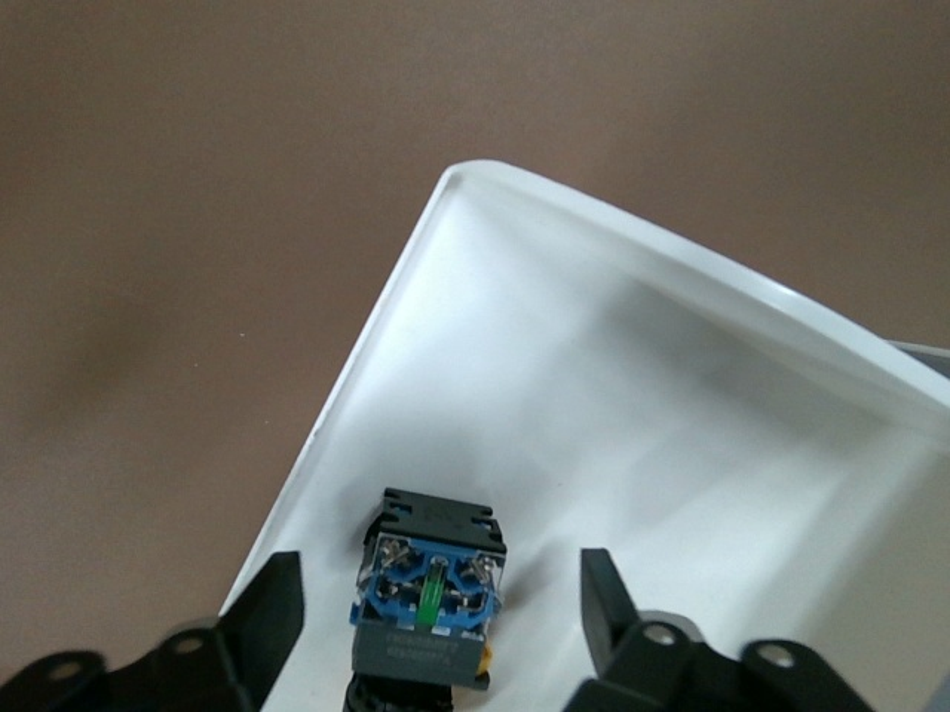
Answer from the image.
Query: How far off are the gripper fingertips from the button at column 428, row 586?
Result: 10 millimeters
